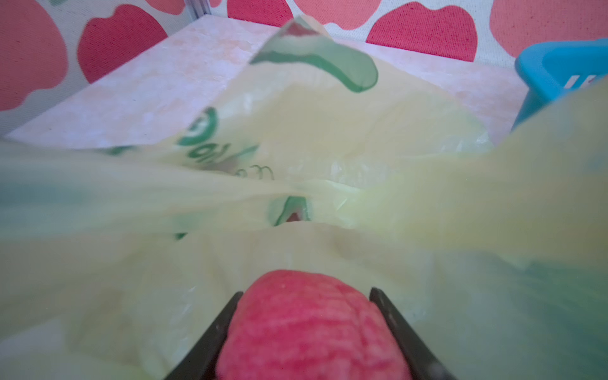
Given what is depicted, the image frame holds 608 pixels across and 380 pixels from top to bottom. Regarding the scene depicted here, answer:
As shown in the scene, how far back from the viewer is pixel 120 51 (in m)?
0.413

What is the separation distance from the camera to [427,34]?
371 millimetres

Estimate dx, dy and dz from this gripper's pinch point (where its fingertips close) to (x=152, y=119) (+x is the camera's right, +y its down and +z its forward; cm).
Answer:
(-20.7, -13.3, 19.3)

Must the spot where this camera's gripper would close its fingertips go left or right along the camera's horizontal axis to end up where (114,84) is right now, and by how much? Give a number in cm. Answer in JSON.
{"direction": "left", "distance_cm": 30.5}

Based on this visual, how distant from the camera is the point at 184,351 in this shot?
14.7 cm

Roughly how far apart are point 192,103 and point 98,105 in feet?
0.459

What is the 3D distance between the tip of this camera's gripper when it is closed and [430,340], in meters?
0.113

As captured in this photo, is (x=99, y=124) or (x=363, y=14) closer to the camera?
(x=99, y=124)

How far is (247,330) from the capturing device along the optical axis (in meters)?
0.064

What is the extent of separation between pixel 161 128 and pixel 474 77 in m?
0.452

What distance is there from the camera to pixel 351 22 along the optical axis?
407 millimetres

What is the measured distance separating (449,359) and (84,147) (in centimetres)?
41.4

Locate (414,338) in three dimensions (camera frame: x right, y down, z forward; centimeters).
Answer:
(3.5, 4.6, 6.8)

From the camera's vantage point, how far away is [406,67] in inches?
13.51

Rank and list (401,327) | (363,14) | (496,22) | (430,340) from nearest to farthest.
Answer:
1. (401,327)
2. (430,340)
3. (496,22)
4. (363,14)

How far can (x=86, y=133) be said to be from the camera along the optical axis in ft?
0.906

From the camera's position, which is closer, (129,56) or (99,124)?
(99,124)

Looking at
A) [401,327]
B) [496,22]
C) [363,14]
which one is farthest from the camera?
[363,14]

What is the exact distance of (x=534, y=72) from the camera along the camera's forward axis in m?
0.124

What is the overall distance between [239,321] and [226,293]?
108 mm

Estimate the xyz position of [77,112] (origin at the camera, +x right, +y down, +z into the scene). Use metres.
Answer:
(-0.324, -0.094, 0.302)

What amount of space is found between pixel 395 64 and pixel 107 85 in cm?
46.7

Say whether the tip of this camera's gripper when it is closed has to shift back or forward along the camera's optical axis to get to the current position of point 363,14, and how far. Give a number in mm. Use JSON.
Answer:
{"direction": "forward", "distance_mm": 294}

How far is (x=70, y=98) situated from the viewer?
322mm

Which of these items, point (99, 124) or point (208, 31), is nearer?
point (99, 124)

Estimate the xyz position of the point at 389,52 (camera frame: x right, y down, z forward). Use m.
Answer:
(0.149, -0.217, 0.374)

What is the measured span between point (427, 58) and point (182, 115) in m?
0.397
